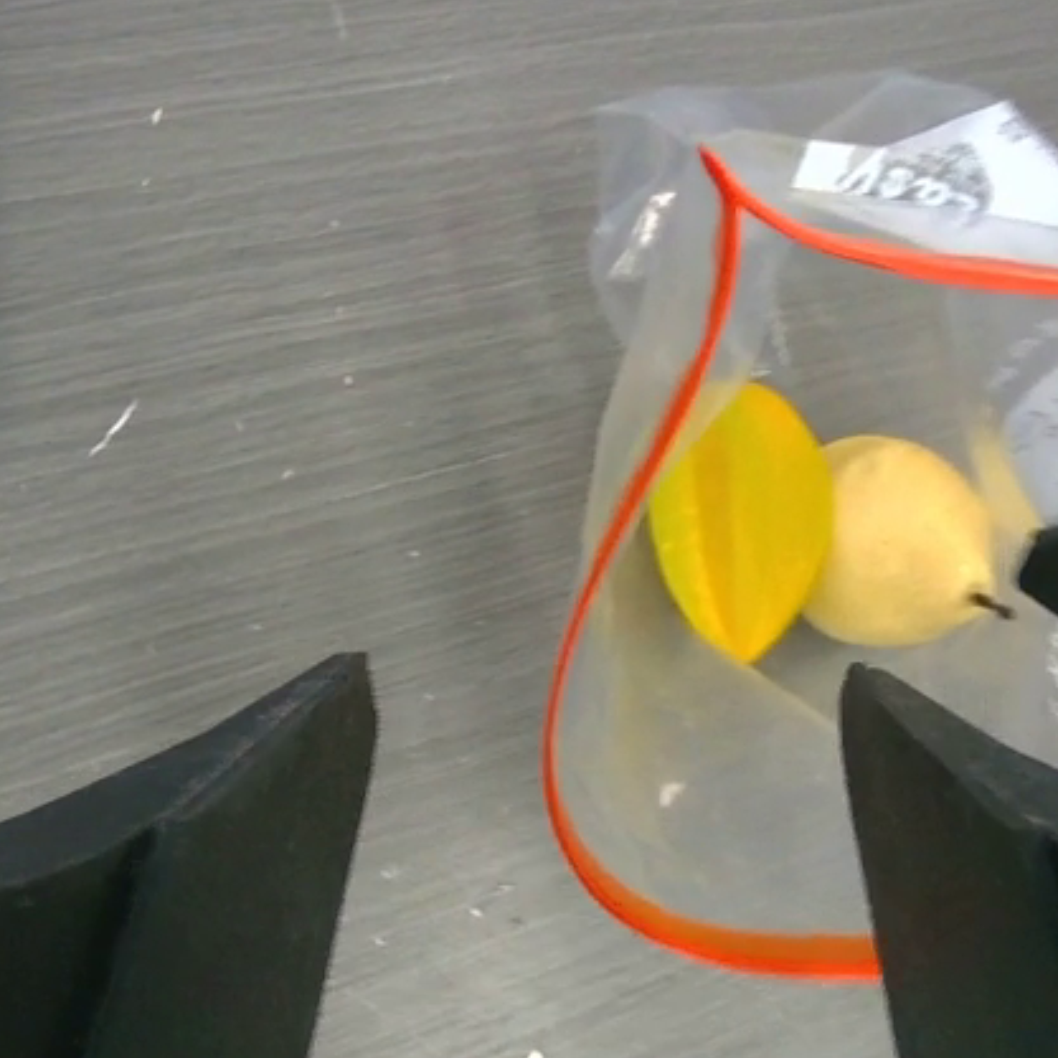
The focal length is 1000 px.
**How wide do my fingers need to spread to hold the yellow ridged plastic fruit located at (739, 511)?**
2.9 inches

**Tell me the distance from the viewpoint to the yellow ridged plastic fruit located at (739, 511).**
13.3 inches

